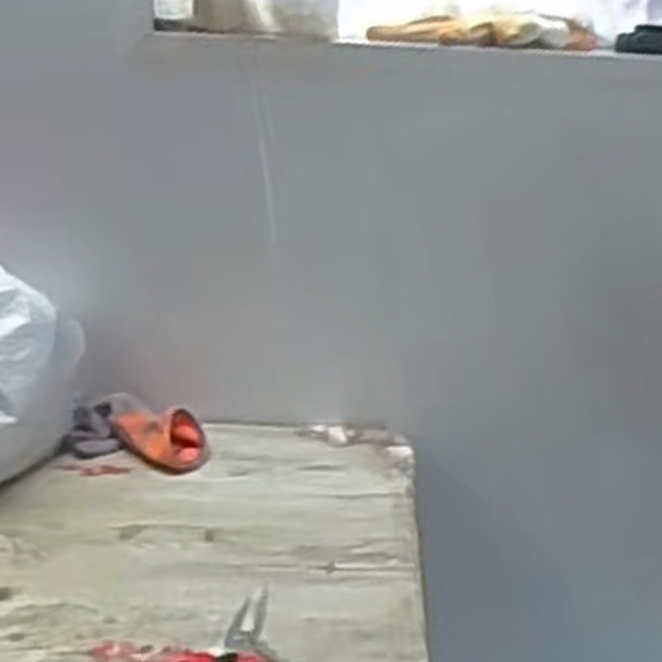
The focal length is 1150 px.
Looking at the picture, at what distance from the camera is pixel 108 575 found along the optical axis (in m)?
0.866

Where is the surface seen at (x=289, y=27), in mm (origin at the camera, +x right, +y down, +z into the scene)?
(-38, -278, 1050)

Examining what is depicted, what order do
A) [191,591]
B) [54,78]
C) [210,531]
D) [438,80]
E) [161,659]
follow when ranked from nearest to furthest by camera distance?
[161,659] < [191,591] < [210,531] < [438,80] < [54,78]

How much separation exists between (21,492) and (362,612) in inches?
13.68

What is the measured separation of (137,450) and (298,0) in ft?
1.432

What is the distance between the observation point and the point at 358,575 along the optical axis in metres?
0.873

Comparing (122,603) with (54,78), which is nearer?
(122,603)

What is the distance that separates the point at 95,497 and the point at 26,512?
0.061 metres

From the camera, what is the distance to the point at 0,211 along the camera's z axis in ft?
4.833

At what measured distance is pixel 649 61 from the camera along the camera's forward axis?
1.044 m

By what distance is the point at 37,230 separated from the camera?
57.00 inches

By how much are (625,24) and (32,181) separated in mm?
730

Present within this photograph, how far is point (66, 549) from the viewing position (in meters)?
0.904

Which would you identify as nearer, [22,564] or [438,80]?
[22,564]

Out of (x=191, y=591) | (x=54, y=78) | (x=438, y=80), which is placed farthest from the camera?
(x=54, y=78)

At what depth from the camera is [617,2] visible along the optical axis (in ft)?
3.634

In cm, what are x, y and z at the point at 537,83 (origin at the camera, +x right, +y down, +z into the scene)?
(19.1, -22.8, 105.6)

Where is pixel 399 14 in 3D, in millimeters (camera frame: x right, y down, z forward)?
(68, -317, 1144)

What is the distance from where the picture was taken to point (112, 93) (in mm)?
1234

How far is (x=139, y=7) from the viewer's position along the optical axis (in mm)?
1102

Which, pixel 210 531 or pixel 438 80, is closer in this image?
pixel 210 531

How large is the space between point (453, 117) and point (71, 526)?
51.0 cm

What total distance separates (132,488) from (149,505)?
0.043 meters
